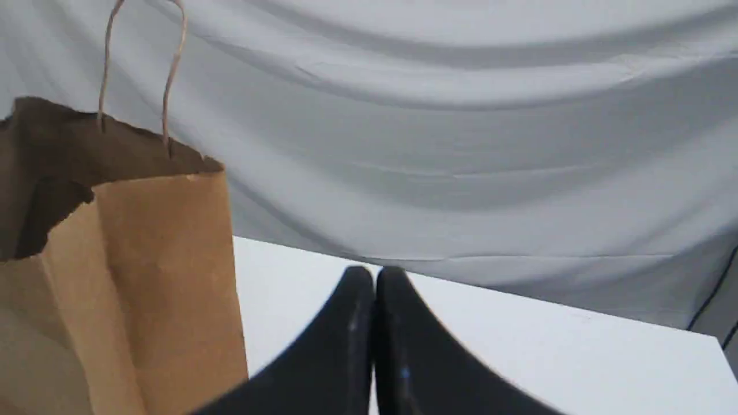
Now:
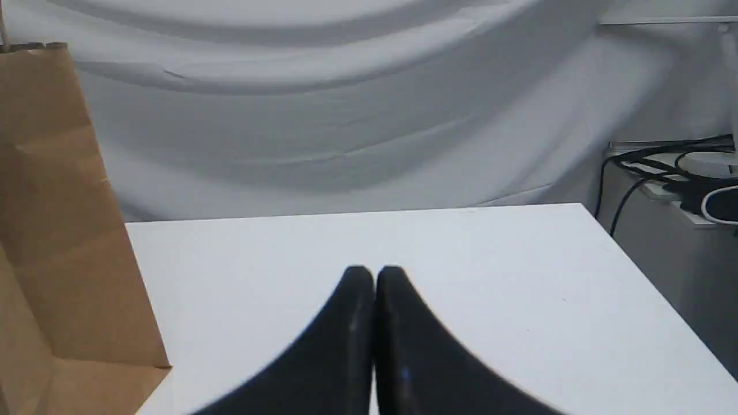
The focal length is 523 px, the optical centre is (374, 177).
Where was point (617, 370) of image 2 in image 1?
out of view
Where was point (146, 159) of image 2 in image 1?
[262, 142]
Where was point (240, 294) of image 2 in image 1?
hidden
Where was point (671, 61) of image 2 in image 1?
out of view
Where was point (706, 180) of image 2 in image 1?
out of view
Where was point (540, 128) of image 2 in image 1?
[674, 195]
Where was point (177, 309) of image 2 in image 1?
hidden
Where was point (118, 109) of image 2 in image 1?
[246, 91]
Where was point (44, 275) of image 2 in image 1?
[162, 370]
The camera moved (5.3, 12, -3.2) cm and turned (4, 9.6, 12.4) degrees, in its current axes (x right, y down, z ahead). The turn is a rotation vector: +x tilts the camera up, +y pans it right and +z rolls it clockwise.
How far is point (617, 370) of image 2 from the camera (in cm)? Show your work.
In image 1: out of view, so can't triangulate
Depth by eye ~ 42.1 cm
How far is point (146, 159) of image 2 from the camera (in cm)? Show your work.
In image 1: (262, 142)
Lens distortion: small
Without the rotation = (262, 142) rotated by (-4, -9.6, -12.4) degrees = (166, 213)
Disparity in y = 213 - 159 = 54 px
Pixels from centre = 213 - 177 = 36 px
Depth = (focal length * move down - pixels from centre * move ahead) / disparity = (523 * 12 - 36 * (-3.2)) / 54 = (6276 - (-115.2)) / 54 = 6391.2 / 54 = 118.4 cm
